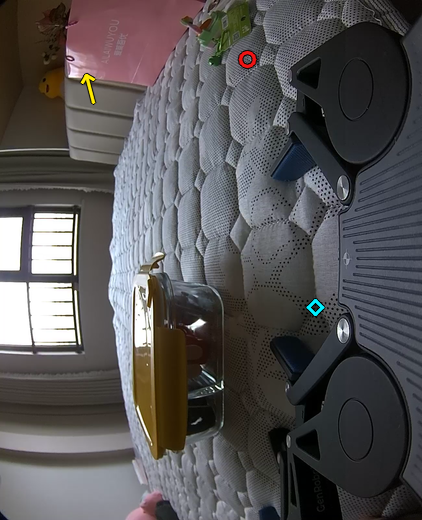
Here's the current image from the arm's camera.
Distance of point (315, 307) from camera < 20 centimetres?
yes
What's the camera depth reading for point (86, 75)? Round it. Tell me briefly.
Roughly 44 centimetres.
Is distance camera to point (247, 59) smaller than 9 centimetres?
no
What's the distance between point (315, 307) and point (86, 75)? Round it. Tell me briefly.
About 73 centimetres apart.
